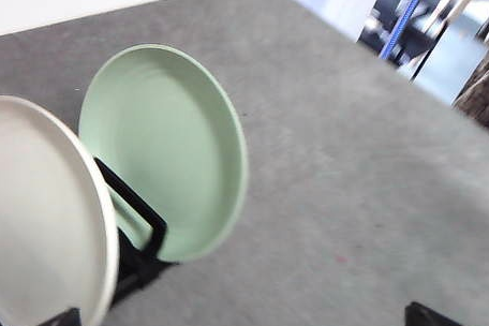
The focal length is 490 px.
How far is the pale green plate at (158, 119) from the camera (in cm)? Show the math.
Actual size ≈ 19.8 cm
Edges: (113, 56), (228, 230)
Apparent size = √((228 − 113)² + (230 − 56)²) = 209 px
Depth = focal length × actual size / apparent size = 490 × 19.8 / 209 = 46.4 cm
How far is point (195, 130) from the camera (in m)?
0.46
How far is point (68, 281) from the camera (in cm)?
38.3
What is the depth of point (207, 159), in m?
0.46
